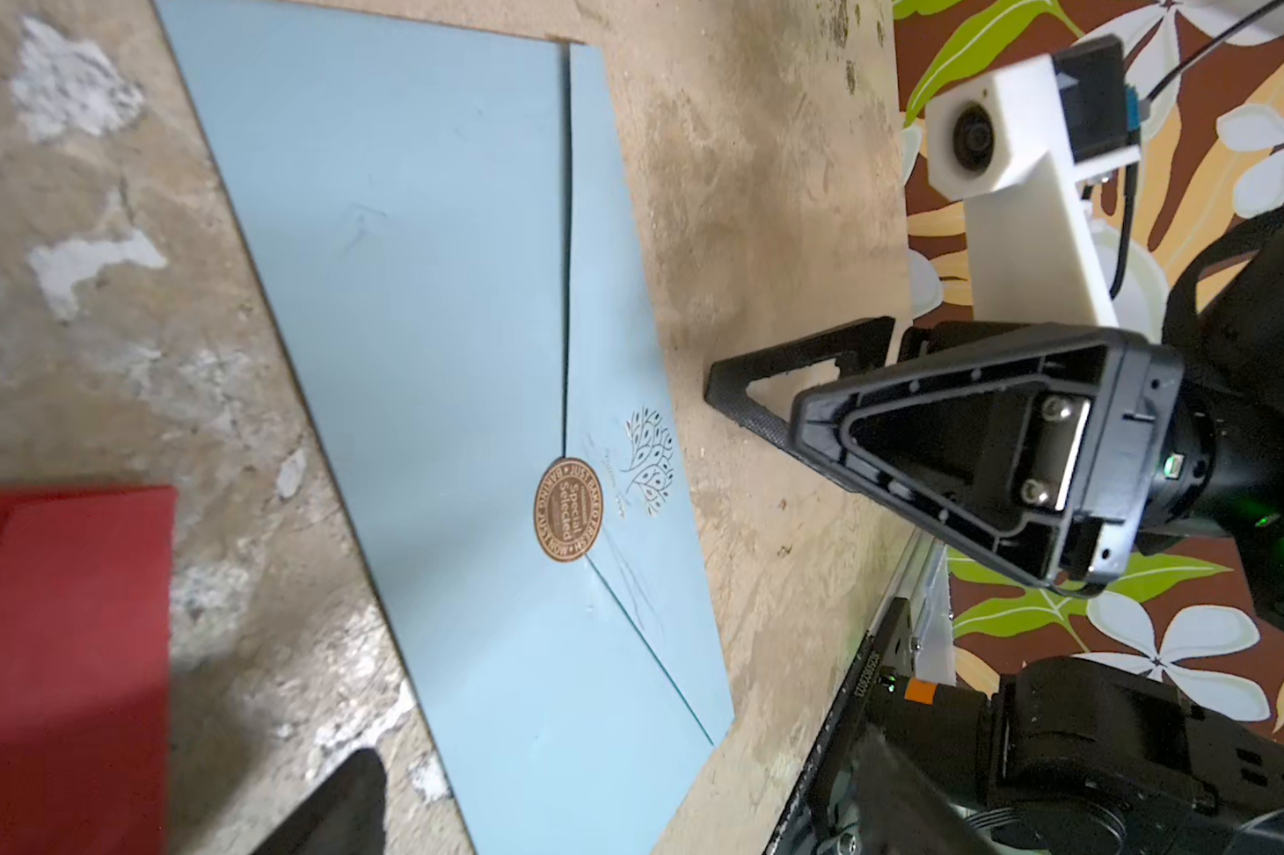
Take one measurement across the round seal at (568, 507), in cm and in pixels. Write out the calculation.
Actual size ~ 2.7 cm
Endpoints: (568, 458), (568, 561)
Size in the image = 561 - 458 = 103 px
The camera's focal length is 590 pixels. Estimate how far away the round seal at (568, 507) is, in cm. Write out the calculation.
Depth = focal length * actual size / size in the image = 590 * 2.7 / 103 = 15.5 cm
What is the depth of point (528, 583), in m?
0.150
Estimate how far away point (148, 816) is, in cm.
8.6
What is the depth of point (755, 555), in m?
0.259
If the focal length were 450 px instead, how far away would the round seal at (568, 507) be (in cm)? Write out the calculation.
Depth = focal length * actual size / size in the image = 450 * 2.7 / 103 = 11.8 cm
